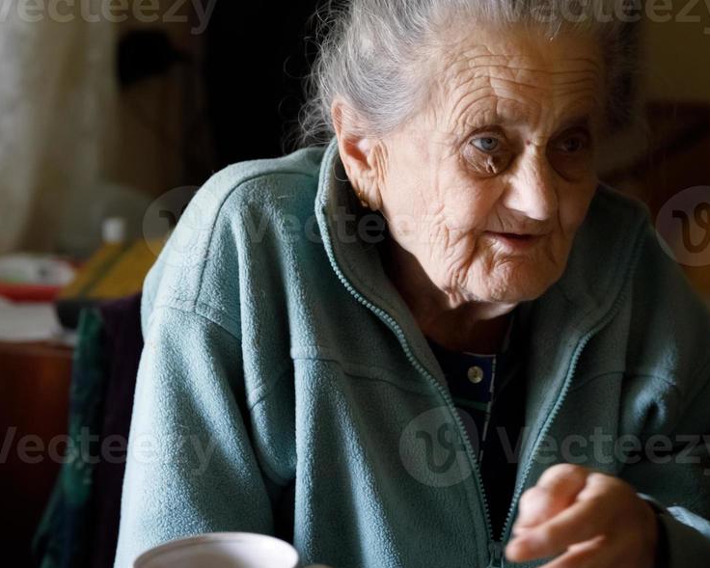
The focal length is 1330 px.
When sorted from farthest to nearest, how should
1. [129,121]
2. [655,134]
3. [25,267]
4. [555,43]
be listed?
1. [129,121]
2. [25,267]
3. [655,134]
4. [555,43]

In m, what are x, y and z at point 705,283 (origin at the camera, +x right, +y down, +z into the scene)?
(0.76, 0.00, 2.85)

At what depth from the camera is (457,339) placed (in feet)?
4.15

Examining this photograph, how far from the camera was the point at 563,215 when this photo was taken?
1.15 m

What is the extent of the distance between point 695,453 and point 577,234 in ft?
0.76

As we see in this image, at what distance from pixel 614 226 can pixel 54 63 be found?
4.17 feet

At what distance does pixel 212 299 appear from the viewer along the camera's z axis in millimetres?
1141

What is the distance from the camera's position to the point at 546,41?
1.12 meters

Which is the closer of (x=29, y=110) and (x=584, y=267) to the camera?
(x=584, y=267)

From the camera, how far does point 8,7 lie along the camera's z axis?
6.98ft

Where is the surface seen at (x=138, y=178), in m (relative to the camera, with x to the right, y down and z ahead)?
(-0.46, -0.23, 2.86)

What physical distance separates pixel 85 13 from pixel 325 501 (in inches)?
56.4

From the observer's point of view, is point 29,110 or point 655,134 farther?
point 29,110

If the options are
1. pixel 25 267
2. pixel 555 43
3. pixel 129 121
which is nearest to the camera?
pixel 555 43

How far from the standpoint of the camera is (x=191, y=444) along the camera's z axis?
109 centimetres

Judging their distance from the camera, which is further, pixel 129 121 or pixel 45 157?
pixel 129 121

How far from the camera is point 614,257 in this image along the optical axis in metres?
1.25

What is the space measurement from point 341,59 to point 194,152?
5.79ft

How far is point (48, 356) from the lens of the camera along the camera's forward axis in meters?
1.77

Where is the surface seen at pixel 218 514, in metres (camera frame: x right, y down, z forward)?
(-0.11, 0.19, 1.08)

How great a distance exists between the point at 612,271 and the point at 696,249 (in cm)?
184

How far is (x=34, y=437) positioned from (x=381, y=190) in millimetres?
816

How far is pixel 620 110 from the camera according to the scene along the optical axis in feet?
4.15
